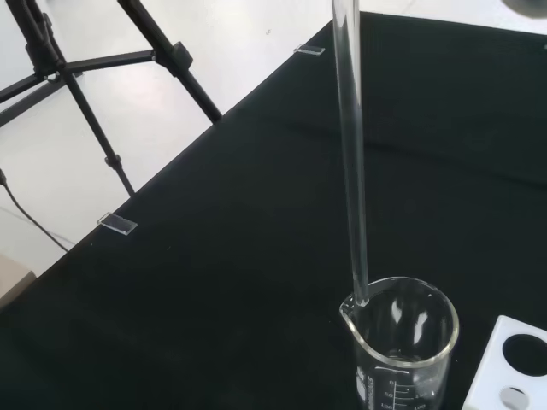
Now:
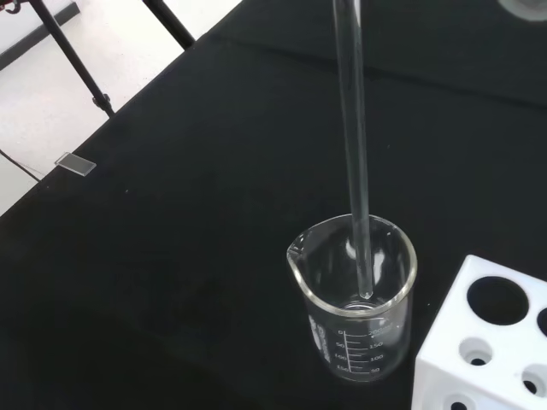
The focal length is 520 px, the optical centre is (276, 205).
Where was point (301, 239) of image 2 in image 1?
[351, 299]
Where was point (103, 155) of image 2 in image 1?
[143, 216]
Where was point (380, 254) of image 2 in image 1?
[424, 314]
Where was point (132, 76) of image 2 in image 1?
[133, 137]
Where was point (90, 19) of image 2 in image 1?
[92, 81]
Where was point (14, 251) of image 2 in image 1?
[62, 304]
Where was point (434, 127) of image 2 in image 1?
[448, 200]
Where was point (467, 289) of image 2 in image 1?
[502, 344]
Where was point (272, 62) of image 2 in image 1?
[296, 136]
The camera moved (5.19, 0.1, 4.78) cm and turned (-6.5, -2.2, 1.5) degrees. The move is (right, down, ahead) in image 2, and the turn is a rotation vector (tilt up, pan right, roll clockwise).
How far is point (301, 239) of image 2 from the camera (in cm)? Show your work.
Match in image 1: (351, 299)
Lens distortion: small
Without the rotation = (351, 299) rotated by (6.5, 2.2, -1.5) degrees = (372, 237)
Disparity in x = 372 - 301 = 71 px
Pixels from centre = 372 - 276 = 96 px
Depth = (focal length * move right - pixels from centre * move ahead) / disparity = (520 * 5.19 - 96 * 4.78) / 71 = (2698.8 - 458.88) / 71 = 2239.92 / 71 = 31.5 cm
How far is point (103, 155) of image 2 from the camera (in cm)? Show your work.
Match in image 1: (143, 216)
Lens distortion: small
Without the rotation = (143, 216) rotated by (6.5, 2.2, -1.5) degrees = (163, 160)
Disparity in x = 163 - 103 = 60 px
Pixels from centre = 163 - 276 = -113 px
Depth = (focal length * move right - pixels from centre * move ahead) / disparity = (520 * 5.19 - (-113) * 4.78) / 60 = (2698.8 - (-540.14)) / 60 = 3238.94 / 60 = 54.0 cm
